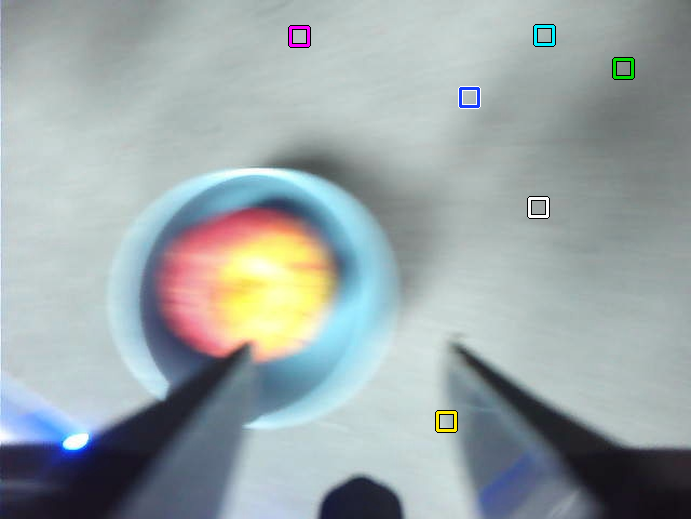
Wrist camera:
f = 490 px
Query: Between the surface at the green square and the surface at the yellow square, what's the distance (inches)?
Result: 8.6
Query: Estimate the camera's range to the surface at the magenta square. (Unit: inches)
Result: 10.2
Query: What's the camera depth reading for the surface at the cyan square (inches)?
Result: 10.2
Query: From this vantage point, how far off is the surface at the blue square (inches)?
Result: 10.4
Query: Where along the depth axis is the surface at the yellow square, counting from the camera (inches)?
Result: 11.3
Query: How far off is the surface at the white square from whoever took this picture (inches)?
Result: 10.7
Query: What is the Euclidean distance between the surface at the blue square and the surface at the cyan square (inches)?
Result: 2.0
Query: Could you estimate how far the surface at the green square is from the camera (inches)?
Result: 10.3
